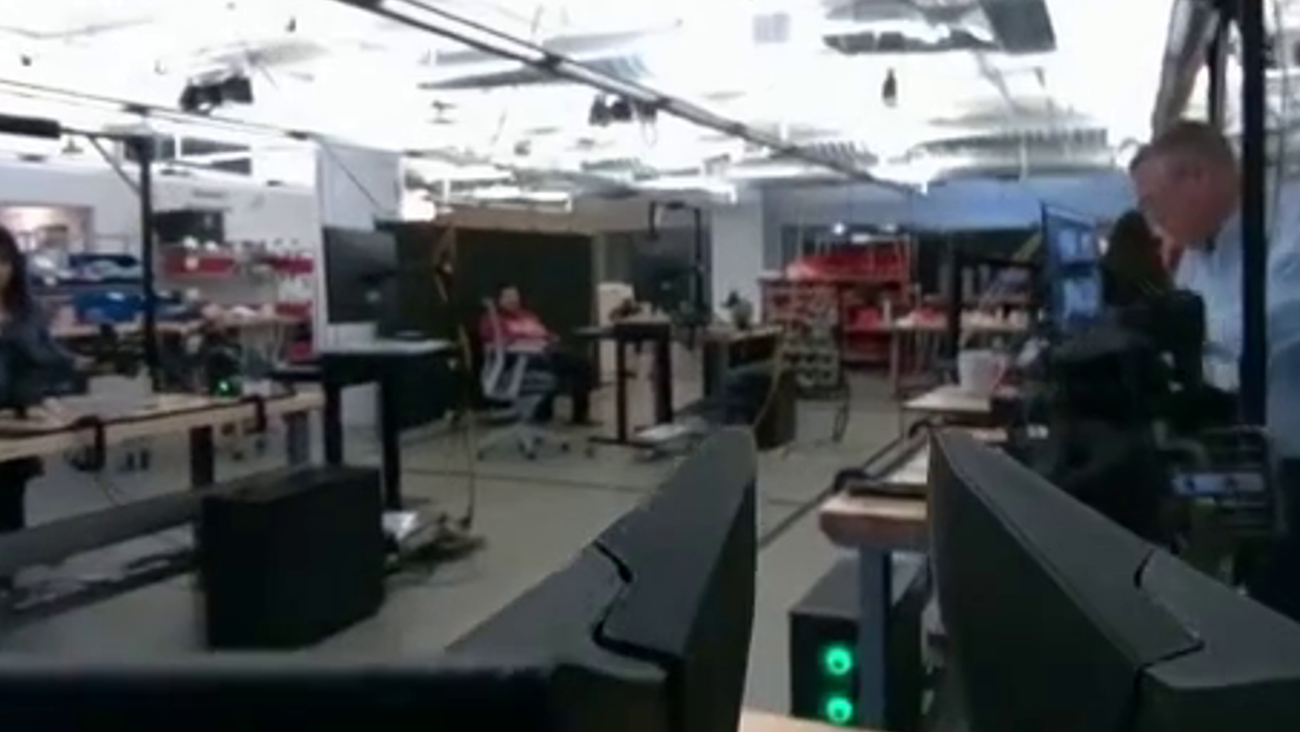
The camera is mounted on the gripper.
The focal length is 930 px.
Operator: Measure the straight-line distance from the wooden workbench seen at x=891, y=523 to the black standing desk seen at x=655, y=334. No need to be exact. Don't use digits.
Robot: three hundred ninety centimetres
